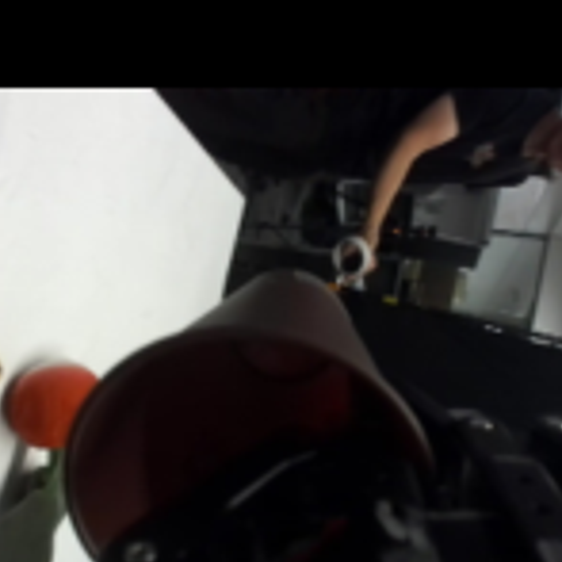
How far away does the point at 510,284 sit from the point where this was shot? The camera is separated from the point at 510,284 by 387.2cm.
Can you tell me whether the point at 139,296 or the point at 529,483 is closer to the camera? The nearer to the camera, of the point at 139,296 and the point at 529,483, is the point at 529,483.
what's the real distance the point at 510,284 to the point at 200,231 A straight line from the point at 510,284 to the point at 200,231 would be 380.3cm long.
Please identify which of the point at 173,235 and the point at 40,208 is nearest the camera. Out of the point at 173,235 and the point at 40,208, closest to the camera is the point at 40,208.
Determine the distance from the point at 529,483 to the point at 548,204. The real-world distance between the point at 529,483 and the point at 548,204 is approximately 427.1cm.
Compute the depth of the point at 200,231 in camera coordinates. The z-distance from the camera to the point at 200,231 is 68.3cm.
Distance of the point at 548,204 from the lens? The camera is separated from the point at 548,204 by 373.5cm.
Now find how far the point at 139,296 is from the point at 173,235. Straight-line distance, the point at 173,235 to the point at 139,296: 10.0cm.
